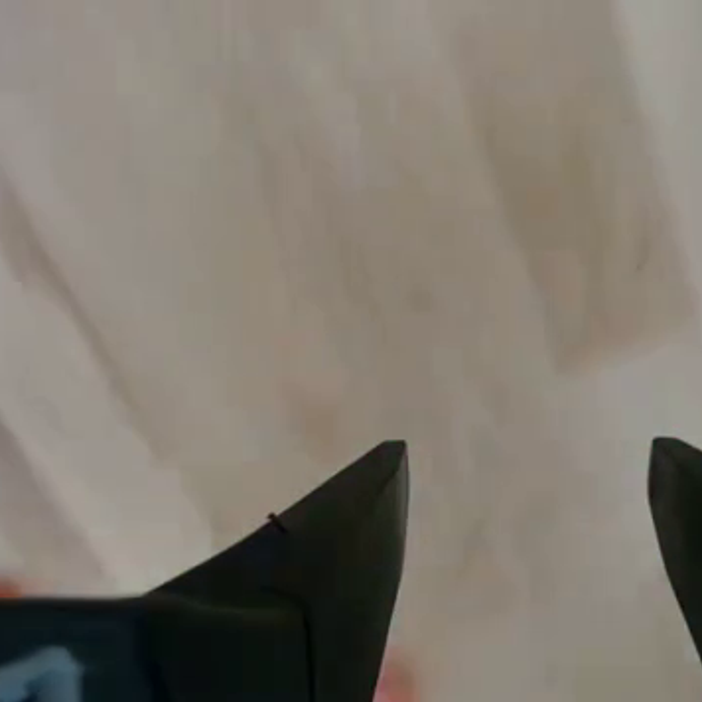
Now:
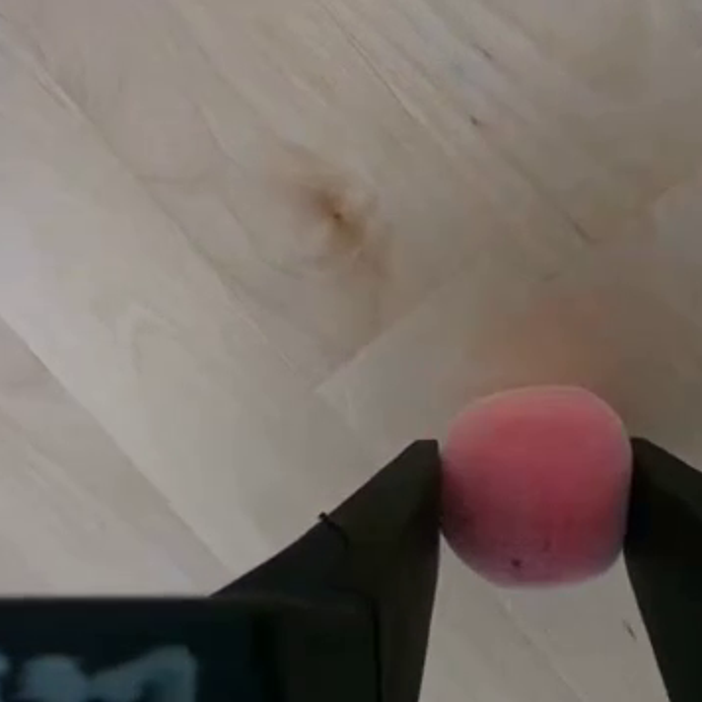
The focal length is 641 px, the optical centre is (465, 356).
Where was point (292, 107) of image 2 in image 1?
hidden
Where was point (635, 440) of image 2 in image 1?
on the gripper
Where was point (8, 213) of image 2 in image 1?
[120, 544]
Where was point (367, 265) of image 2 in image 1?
hidden
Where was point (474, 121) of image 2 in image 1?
hidden
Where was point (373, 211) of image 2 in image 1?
hidden
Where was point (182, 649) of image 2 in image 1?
on the gripper
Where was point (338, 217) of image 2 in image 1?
hidden
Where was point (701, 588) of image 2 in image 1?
on the gripper
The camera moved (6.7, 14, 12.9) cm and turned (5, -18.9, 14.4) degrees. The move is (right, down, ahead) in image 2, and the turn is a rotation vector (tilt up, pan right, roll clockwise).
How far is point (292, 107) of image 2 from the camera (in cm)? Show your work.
In image 1: hidden, so can't triangulate
Estimated depth: about 10.7 cm
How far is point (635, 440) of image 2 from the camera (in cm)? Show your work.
In image 1: it moves with the camera, so can't triangulate
Estimated depth: about 10.6 cm
